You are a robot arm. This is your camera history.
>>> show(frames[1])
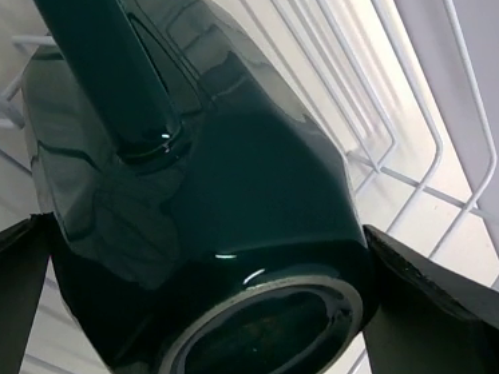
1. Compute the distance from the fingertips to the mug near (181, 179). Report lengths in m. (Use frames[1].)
The fingertips are 0.054 m from the mug near (181, 179).
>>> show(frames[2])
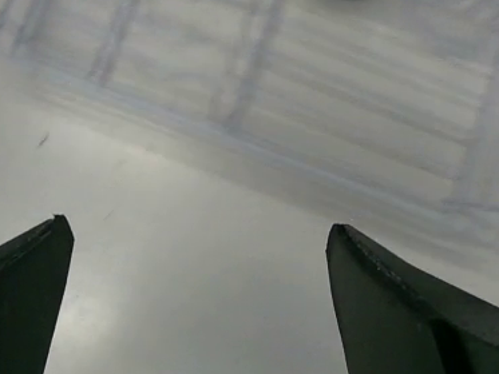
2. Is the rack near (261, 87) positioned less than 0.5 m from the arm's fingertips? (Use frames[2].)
yes
